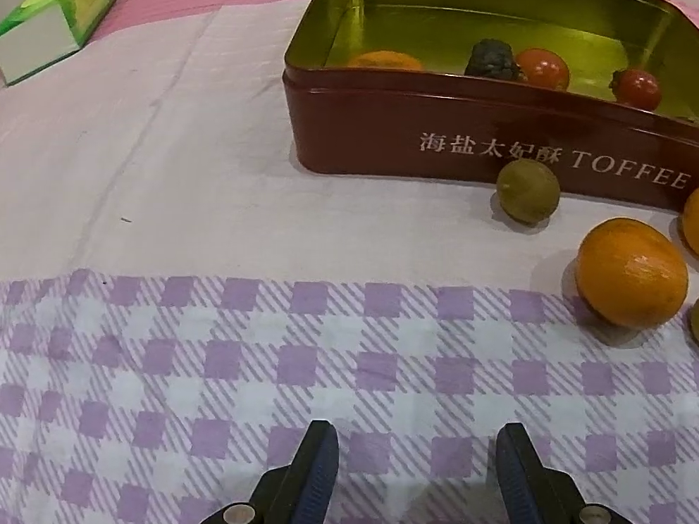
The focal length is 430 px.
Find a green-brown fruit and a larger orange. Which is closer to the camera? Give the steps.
Green-brown fruit: at (527, 186), depth ~ 15.0 cm
Larger orange: at (633, 276), depth ~ 12.4 cm
Comparison: 12.4 < 15.0
Closer to the camera: larger orange
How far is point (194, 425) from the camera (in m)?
0.125
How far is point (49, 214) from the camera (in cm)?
15.9
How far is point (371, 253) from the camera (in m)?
0.156
